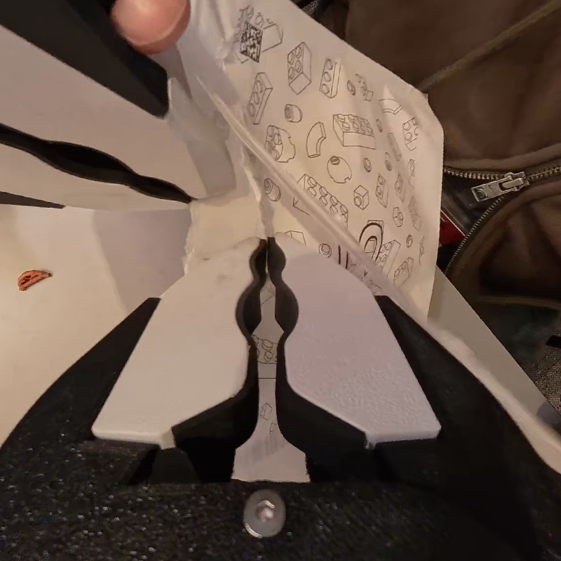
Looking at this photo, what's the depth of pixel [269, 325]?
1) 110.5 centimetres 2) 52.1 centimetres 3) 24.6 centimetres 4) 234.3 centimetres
3
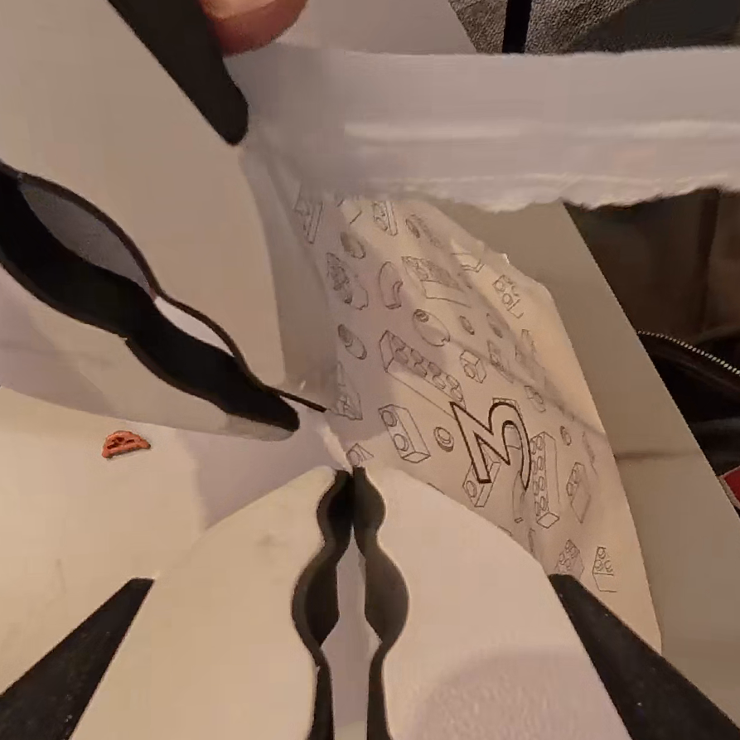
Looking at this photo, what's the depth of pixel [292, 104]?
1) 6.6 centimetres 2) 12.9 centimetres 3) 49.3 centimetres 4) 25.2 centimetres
2
